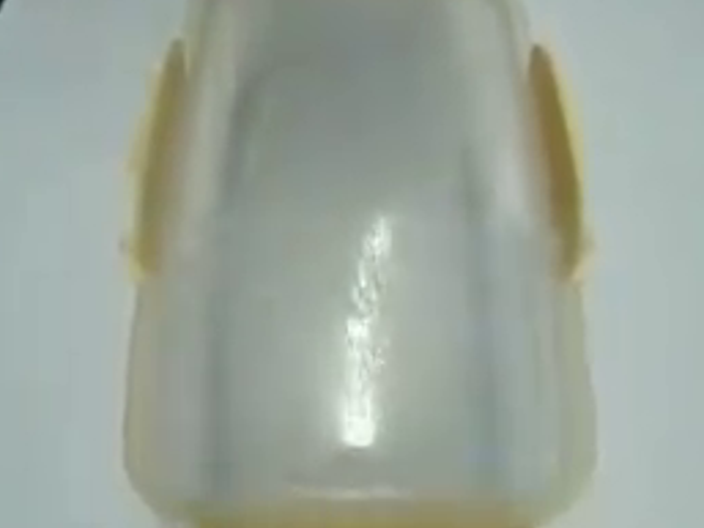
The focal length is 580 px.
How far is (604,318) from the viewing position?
223mm

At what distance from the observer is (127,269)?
22.6 centimetres

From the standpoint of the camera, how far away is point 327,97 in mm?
155

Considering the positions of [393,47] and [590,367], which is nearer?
[393,47]

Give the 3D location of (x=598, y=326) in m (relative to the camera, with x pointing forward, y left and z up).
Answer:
(0.222, -0.101, -0.025)

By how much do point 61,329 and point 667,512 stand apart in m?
0.260

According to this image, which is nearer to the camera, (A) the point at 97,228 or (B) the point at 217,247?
(B) the point at 217,247

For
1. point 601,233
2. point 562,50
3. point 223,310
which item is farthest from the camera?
point 562,50

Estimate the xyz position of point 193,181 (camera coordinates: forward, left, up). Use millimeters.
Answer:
(145, 41, 21)

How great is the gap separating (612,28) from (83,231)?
28.9 centimetres

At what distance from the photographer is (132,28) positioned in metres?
0.272

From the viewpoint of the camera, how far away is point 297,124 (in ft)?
0.499

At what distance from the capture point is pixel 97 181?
240mm

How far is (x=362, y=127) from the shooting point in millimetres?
153

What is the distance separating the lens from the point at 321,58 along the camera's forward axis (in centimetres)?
15.9

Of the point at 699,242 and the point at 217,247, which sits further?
the point at 699,242

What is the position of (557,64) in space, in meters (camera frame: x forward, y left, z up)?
(0.268, -0.103, 0.101)

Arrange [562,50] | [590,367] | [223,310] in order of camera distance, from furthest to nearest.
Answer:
[562,50], [590,367], [223,310]

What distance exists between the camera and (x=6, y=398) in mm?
206

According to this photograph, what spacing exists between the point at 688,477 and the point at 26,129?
0.343 meters

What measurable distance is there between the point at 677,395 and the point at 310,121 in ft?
0.604

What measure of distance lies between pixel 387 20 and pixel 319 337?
9.8 centimetres

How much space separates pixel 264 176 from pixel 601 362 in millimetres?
154
